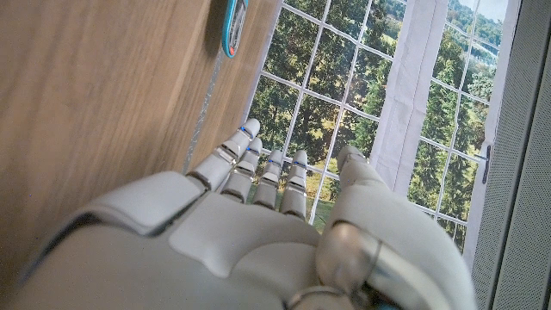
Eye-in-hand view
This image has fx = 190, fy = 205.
lens-to-phone located at <230, 25> distance ... 216 millimeters.
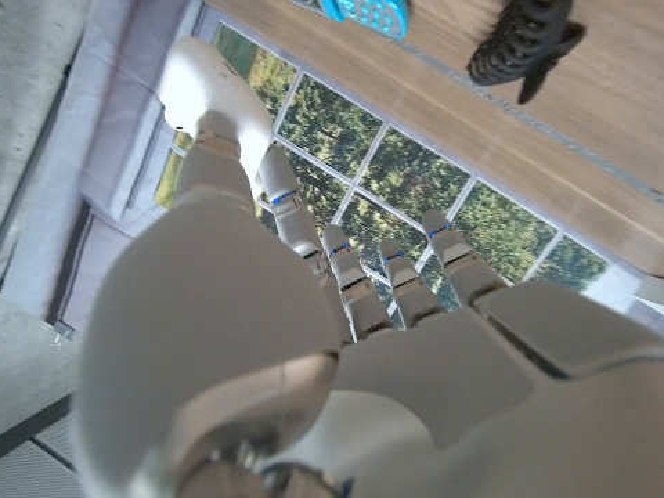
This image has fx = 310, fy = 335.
lens-to-point at <97, 62> distance ... 702 millimeters.
